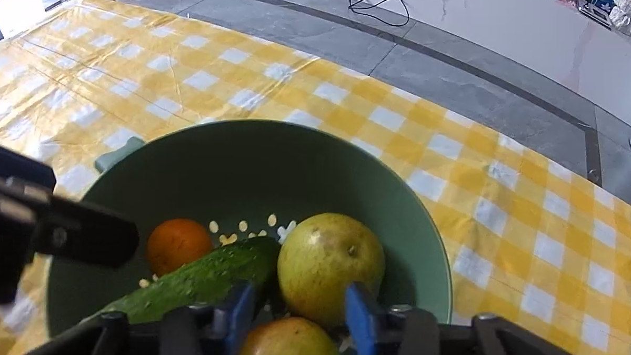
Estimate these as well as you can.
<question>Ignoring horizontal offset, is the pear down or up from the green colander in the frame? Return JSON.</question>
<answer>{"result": "down"}</answer>
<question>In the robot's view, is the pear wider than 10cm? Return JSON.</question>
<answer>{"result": false}</answer>
